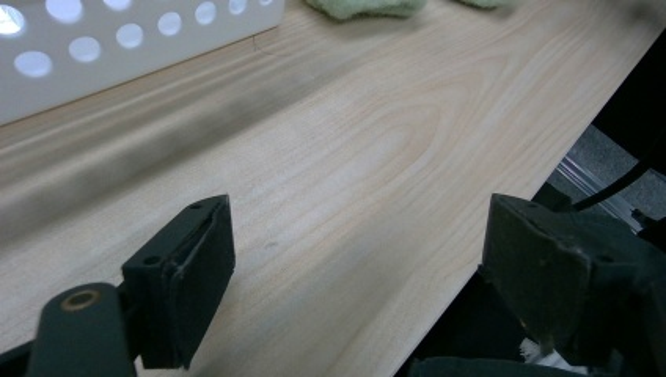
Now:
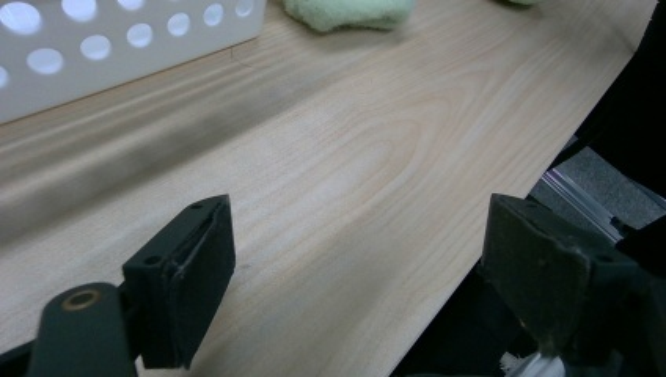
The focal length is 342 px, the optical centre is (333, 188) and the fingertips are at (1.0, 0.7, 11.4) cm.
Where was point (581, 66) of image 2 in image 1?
[603, 49]
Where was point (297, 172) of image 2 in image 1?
[321, 154]
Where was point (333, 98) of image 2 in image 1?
[354, 83]
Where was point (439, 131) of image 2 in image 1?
[458, 114]
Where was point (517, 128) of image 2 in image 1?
[537, 111]
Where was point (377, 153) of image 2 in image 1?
[398, 136]
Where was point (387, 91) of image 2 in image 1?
[406, 77]
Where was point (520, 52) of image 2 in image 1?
[540, 36]
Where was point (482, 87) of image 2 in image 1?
[501, 71]
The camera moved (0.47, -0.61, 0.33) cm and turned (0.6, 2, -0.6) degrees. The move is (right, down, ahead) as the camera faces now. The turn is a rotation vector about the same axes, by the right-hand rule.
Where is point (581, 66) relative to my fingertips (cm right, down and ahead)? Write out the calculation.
Match in image 1: (603, 49)
Lens distortion: small
With the camera's turn undone = (603, 49) rotated by (-0.6, -2, 0.6) degrees = (584, 59)
Disparity in y = 59 - 66 = -7 px, too small to triangulate
Depth by eye ~ 24.7 cm
Right of the camera ~ 18.2 cm
Down from the camera ~ -8.9 cm
From the fingertips = (right, down, depth) - fingertips = (18.2, -8.9, 24.7) - (1.0, 0.7, 11.4) = (17.2, -9.6, 13.3) cm
Between the fingers? no
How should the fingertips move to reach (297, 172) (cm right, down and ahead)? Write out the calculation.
Match in image 1: (321, 154)
Lens distortion: small
With the camera's turn undone = (321, 154) rotated by (-0.6, -2, 0.6) degrees = (309, 157)
Disparity in y = 157 - 172 = -15 px
Pixels from centre = 157 - 188 = -31 px
Depth = (focal length * move down - pixels from centre * move ahead) / disparity = (342 * (-0.61) - (-31) * 0.33) / (-15) = (-208.62 - (-10.23)) / (-15) = -198.39 / (-15) = 13.2 cm
Right of the camera = (x - centre x) * depth / focal length = (297 - 333) * 13.2 / 342 = -1.4 cm
Down from the camera = (y - centre y) * depth / focal length = (172 - 188) * 13.2 / 342 = -0.6 cm
From the fingertips = (right, down, depth) - fingertips = (-1.4, -0.6, 13.2) - (1.0, 0.7, 11.4) = (-2.4, -1.3, 1.8) cm
Between the fingers? no
